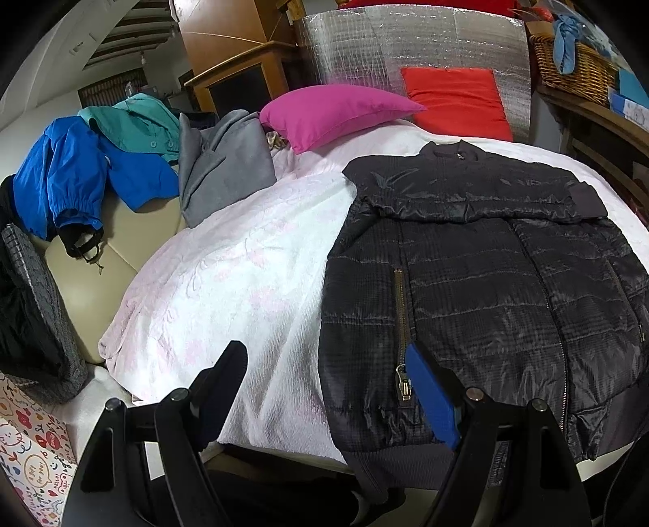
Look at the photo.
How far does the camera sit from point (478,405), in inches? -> 2.5 inches
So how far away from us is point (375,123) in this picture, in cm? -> 56.6 centimeters
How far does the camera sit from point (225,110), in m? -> 0.854 meters
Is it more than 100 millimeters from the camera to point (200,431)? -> No
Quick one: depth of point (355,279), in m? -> 0.261 meters
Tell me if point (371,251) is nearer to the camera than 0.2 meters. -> No
